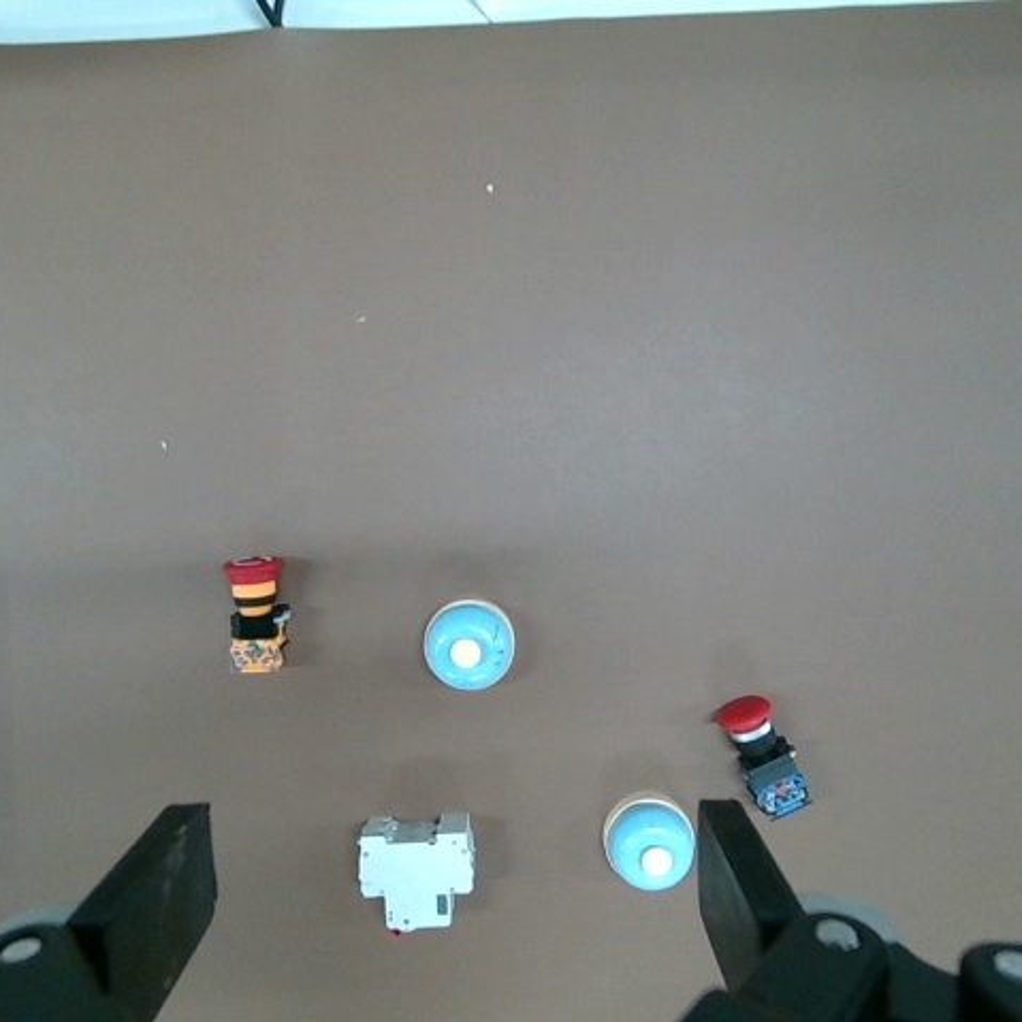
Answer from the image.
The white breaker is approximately 79 mm in width.
